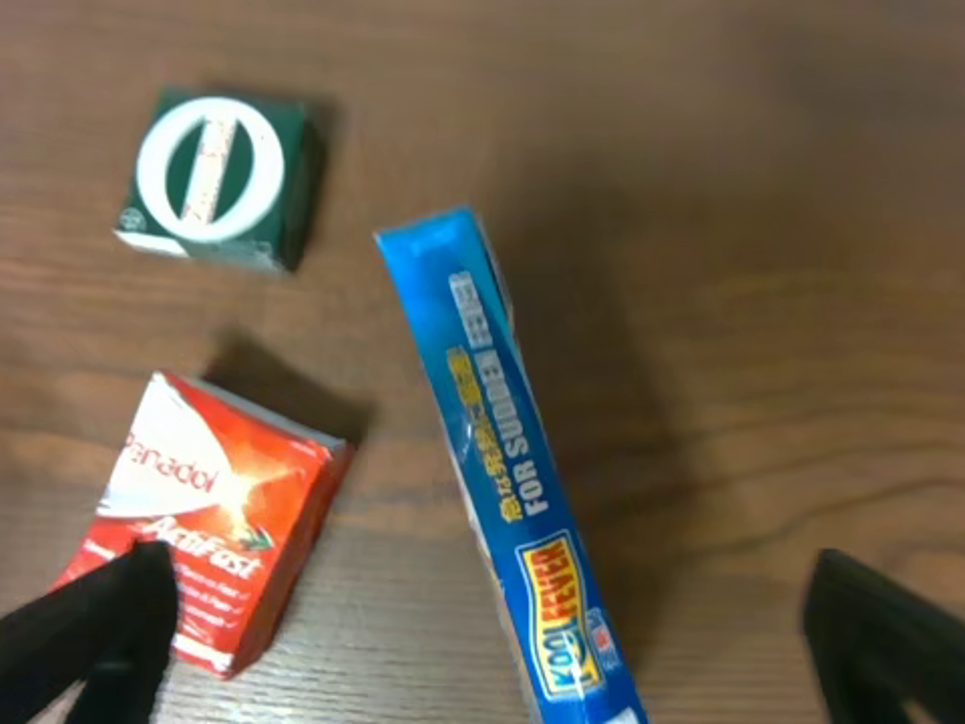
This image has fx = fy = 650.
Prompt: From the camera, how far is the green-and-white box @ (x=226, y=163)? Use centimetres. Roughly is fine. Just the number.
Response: 25

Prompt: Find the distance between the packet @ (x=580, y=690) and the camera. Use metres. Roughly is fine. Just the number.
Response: 0.15

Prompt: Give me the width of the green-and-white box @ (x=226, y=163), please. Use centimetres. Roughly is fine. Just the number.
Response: 7

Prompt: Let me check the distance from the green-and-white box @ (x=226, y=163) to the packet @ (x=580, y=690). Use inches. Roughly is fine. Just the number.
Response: 8

